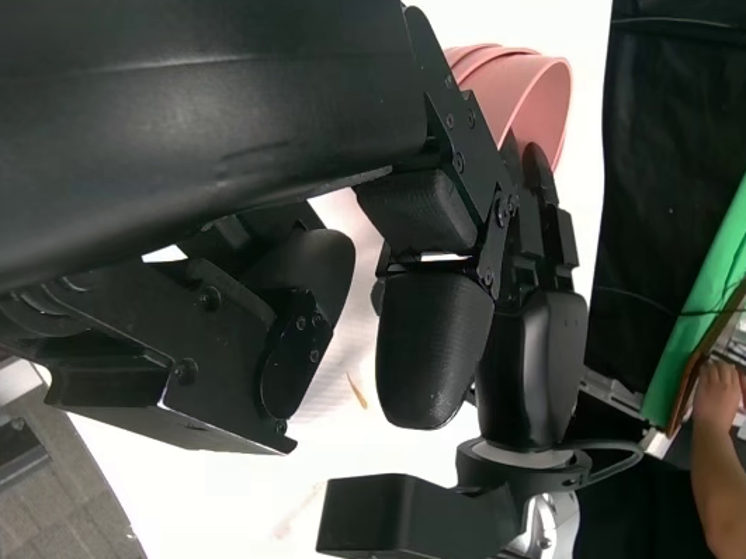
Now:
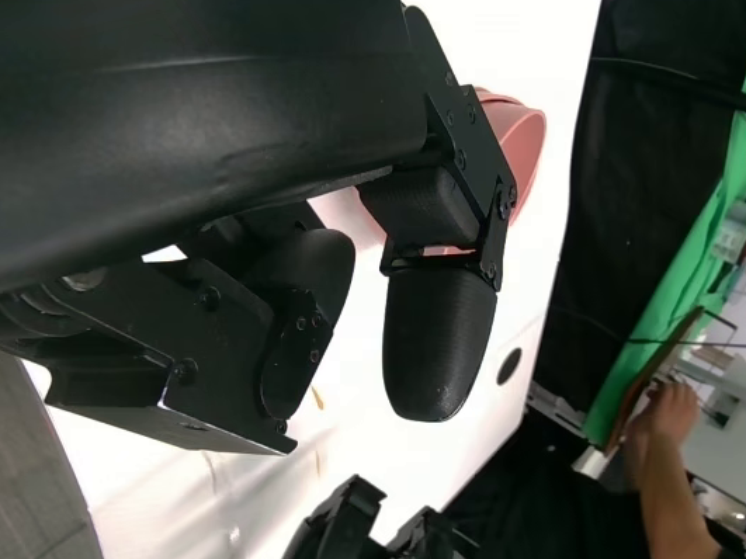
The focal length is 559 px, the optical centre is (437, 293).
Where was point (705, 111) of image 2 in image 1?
[742, 61]
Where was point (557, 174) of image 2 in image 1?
[588, 141]
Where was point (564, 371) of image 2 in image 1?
[616, 352]
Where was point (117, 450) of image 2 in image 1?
[155, 468]
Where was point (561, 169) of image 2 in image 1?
[592, 137]
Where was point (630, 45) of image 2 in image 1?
[652, 2]
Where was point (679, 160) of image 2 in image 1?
[718, 117]
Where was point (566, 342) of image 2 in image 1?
[616, 321]
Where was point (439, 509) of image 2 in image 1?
hidden
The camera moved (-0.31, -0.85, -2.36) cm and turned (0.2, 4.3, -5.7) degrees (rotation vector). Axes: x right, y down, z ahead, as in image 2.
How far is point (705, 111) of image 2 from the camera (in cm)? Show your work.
Match in image 1: (742, 61)
Lens distortion: small
Without the rotation = (742, 61) rotated by (-0.2, -4.3, 5.7) degrees = (710, 100)
Shift in y = 100 - 111 = -11 px
Pixels from centre = 100 - 293 = -193 px
Depth = (focal length * move down - pixels from centre * move ahead) / shift = (559 * (-0.85) - (-193) * (-2.36)) / (-11) = (-475.15 - 455.48) / (-11) = -930.63 / (-11) = 84.6 cm
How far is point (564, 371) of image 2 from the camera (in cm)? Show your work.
Match in image 1: (616, 352)
Lens distortion: small
Without the rotation = (616, 352) rotated by (-0.2, -4.3, 5.7) degrees = (564, 368)
Shift in y = 368 - 371 = -3 px, too small to triangulate
Estimated depth ≈ 120.6 cm
